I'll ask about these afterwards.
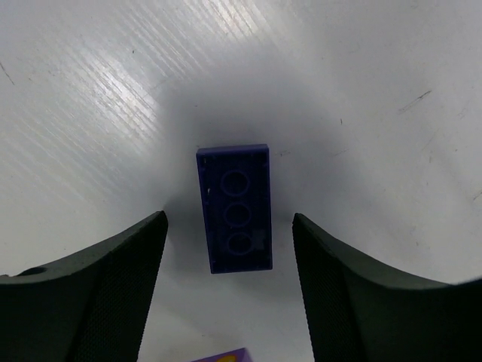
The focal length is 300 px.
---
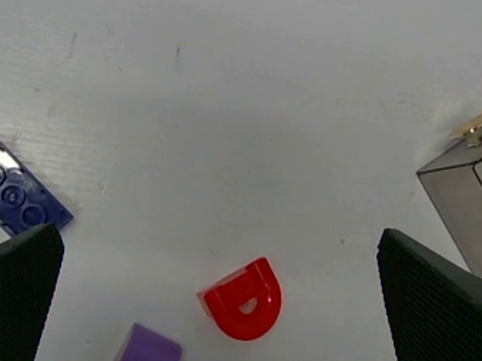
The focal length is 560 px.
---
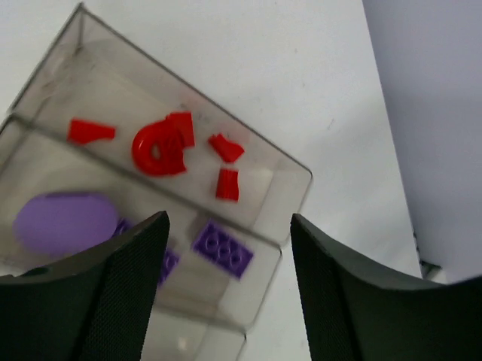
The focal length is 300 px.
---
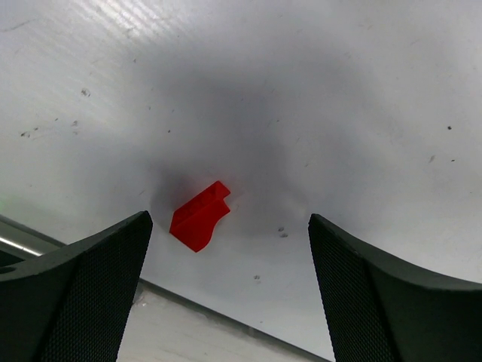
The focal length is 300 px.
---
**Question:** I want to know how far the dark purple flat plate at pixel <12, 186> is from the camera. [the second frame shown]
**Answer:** 30.5 cm

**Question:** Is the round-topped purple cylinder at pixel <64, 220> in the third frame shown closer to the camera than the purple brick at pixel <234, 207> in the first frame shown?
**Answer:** no

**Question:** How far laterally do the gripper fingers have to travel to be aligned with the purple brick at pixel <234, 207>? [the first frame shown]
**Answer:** right by 0.4 cm

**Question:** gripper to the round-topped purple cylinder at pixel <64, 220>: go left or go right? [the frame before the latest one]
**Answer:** left

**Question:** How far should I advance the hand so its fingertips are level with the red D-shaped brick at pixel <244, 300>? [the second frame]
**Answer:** 7.0 cm

